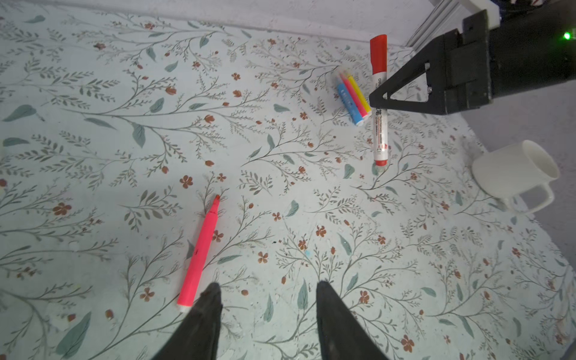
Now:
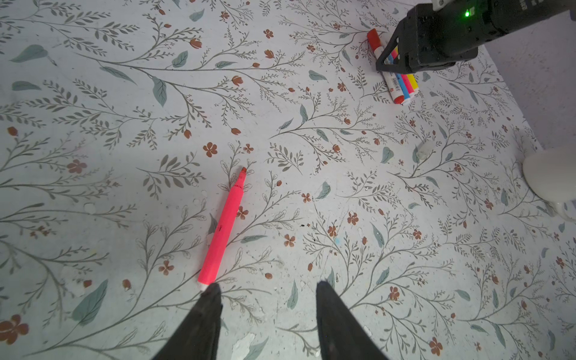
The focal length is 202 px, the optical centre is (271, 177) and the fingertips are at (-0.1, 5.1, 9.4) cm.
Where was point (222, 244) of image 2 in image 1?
[199, 267]
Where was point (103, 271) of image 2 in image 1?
[87, 304]
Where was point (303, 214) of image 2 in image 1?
[275, 231]
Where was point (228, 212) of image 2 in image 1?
[204, 237]
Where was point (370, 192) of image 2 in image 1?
[335, 206]
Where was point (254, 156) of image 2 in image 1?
[227, 183]
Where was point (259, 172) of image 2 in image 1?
[232, 198]
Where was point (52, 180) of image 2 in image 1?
[39, 224]
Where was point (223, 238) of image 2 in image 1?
[200, 261]
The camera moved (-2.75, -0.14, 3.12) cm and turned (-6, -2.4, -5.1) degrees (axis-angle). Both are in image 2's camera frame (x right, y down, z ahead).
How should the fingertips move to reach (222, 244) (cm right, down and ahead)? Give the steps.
In image 1: (199, 267)
Lens distortion: small
Without the rotation = (199, 267) rotated by (6, 2.4, 5.1) degrees = (205, 236)
Disparity in x = 205 - 222 = -17 px
Pixels from centre = 205 - 271 = -66 px
Depth = (focal length × move right - pixels from centre × move ahead) / disparity = (202 × (-2.75) - (-66) × 3.12) / (-17) = (-555.5 - (-205.92)) / (-17) = -349.58 / (-17) = 20.6 cm
Right of the camera ≈ -5.0 cm
Down from the camera ≈ 6.4 cm
From the fingertips = (right, down, depth) - fingertips = (-5.0, 6.4, 20.6) - (-0.1, 5.1, 9.4) = (-4.9, 1.3, 11.2) cm
Between the fingers? no
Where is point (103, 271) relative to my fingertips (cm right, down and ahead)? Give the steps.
In image 1: (87, 304)
Lens distortion: small, but non-square pixels can throw off triangulation
Estimated depth ≈ 17.9 cm
Right of the camera ≈ -14.8 cm
Down from the camera ≈ 7.8 cm
From the fingertips = (right, down, depth) - fingertips = (-14.8, 7.8, 17.9) - (-0.1, 5.1, 9.4) = (-14.7, 2.7, 8.5) cm
Between the fingers? no
